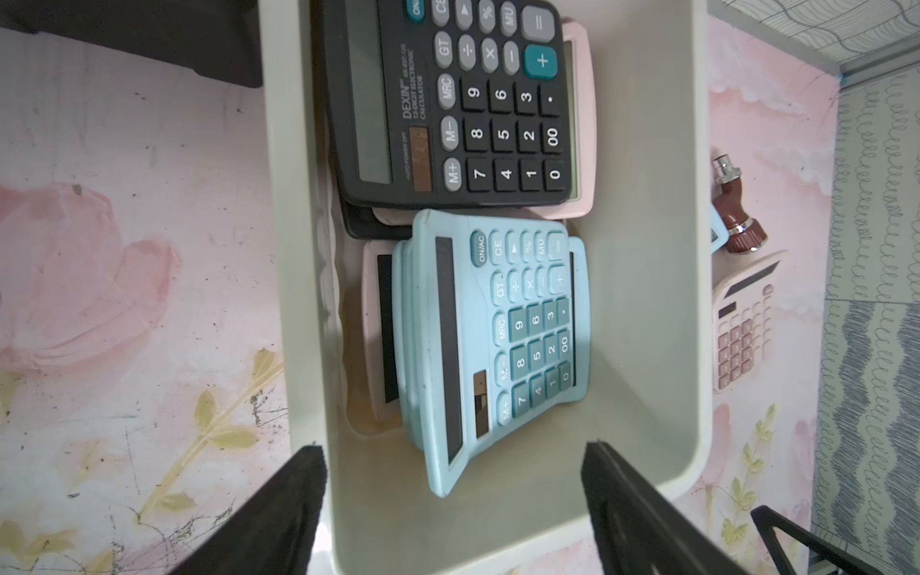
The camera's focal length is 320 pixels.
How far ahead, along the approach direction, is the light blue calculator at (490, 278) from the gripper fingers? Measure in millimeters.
103 mm

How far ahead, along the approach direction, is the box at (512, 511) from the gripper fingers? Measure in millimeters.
29 mm

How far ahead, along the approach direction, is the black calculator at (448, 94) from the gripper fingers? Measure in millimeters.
137 mm

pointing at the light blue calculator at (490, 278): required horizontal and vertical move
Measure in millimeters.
21 mm to the right, 5 mm up

